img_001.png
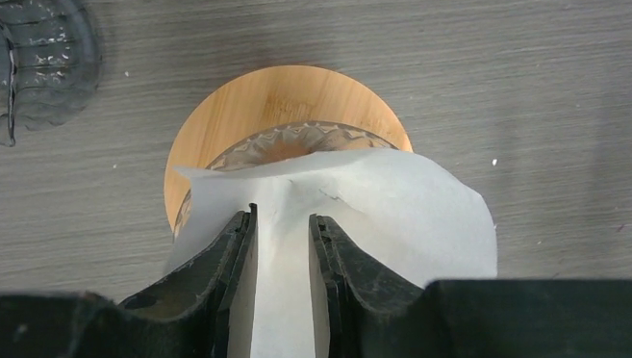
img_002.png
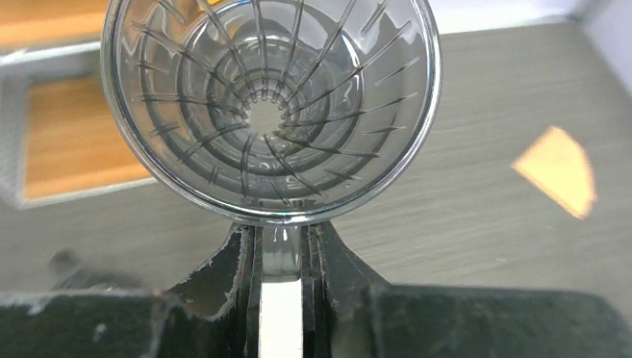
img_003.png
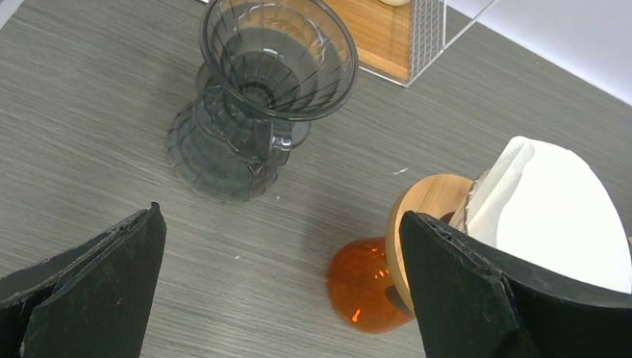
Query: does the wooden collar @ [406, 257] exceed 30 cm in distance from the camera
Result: No
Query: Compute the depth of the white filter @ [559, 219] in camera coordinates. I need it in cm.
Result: 23.1 cm
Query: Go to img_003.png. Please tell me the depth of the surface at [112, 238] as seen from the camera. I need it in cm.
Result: 11.1 cm
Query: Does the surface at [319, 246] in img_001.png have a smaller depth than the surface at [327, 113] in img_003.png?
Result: Yes
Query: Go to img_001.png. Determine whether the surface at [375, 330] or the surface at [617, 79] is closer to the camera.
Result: The surface at [375, 330]
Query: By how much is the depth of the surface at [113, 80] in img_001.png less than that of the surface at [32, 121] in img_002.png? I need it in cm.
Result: 26.9 cm
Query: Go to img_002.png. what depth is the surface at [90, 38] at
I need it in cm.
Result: 36.1 cm
